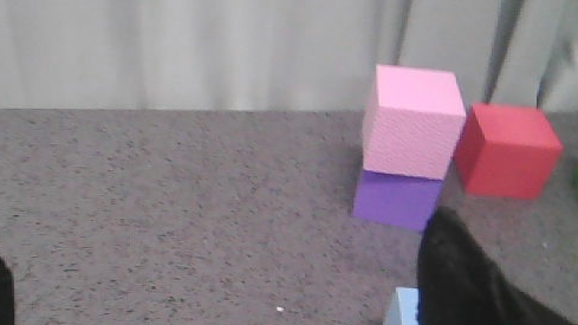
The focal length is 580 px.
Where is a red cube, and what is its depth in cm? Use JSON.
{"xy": [508, 149], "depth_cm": 48.6}
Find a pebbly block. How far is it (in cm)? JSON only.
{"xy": [414, 118], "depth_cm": 41.2}
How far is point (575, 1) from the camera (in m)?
0.59
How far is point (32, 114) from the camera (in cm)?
59.6
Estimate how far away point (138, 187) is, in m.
0.51
